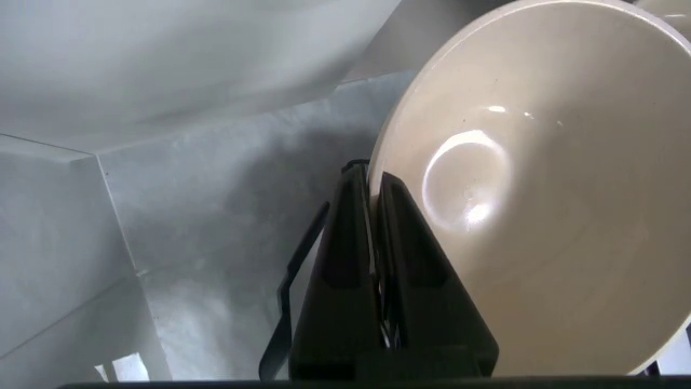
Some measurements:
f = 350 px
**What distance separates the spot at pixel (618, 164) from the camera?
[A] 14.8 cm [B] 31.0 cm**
[A]

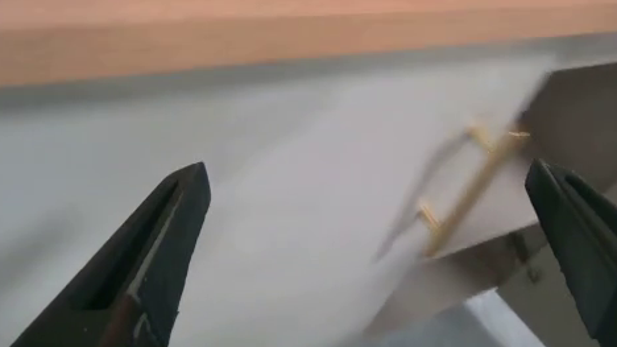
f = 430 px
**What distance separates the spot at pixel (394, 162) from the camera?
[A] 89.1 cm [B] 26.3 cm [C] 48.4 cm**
[B]

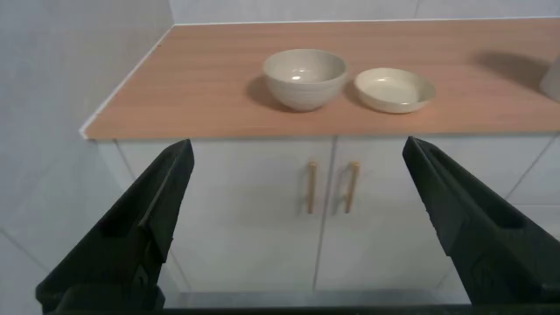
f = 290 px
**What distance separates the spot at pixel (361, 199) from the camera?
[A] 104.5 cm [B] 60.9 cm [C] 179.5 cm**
[B]

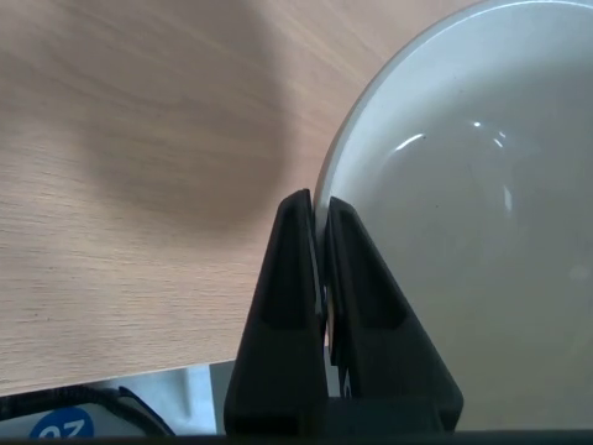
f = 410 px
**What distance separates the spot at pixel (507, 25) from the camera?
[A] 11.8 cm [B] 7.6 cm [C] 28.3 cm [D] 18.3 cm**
[A]

